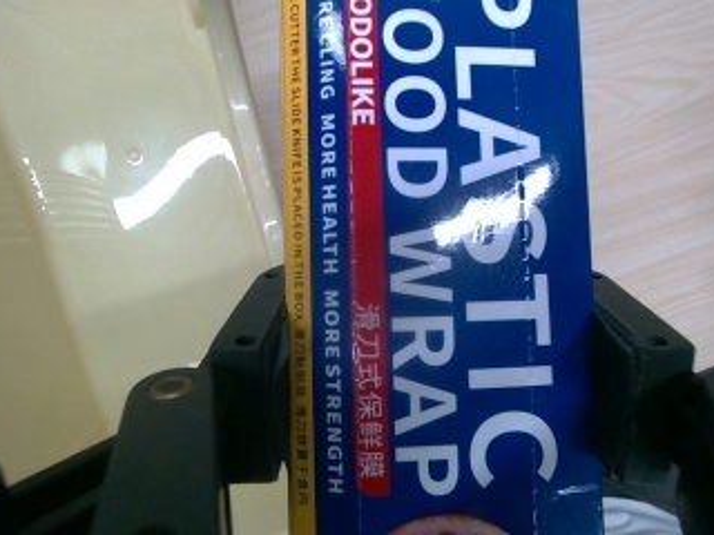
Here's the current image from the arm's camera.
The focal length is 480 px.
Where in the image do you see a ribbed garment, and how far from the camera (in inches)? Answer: not found
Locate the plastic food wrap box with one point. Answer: (465, 268)
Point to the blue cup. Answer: not found
